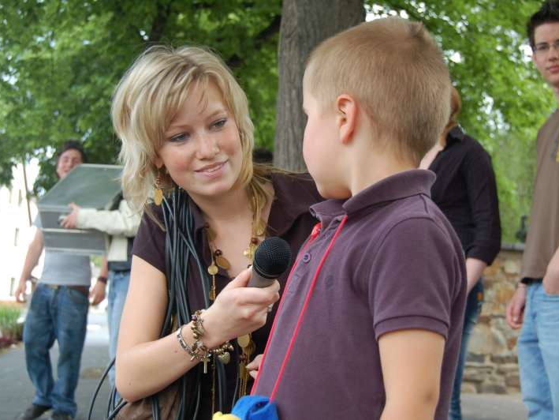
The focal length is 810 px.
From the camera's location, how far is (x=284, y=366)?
1.55m

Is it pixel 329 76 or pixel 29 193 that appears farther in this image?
pixel 29 193

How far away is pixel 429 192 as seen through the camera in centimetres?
158

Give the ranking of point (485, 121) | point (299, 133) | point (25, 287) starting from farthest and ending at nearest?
point (485, 121) > point (25, 287) > point (299, 133)

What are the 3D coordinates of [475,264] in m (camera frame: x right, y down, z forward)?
(1.01, 0.28, 4.19)

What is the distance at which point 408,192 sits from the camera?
1520mm

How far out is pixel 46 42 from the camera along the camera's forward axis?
506 inches

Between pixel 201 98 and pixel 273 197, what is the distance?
0.40 metres

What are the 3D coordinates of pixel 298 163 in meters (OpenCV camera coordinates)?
(0.14, -0.34, 6.07)

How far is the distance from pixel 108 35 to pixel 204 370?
9501mm

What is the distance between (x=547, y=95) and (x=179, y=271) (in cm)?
1230

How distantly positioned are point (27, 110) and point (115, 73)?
300cm

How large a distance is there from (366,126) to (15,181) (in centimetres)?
2174

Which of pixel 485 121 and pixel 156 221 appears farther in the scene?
pixel 485 121

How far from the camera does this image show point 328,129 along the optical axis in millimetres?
1584

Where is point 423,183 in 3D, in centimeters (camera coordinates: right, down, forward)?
(27, -5, 155)

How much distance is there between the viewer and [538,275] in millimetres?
3442

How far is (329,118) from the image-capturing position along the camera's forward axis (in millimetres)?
1586

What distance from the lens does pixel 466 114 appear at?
1211 centimetres

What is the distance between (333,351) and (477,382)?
7.86 metres

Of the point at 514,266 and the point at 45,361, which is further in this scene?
the point at 514,266

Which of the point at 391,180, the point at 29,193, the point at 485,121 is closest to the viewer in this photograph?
the point at 391,180

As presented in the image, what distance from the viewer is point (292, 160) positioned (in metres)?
6.12
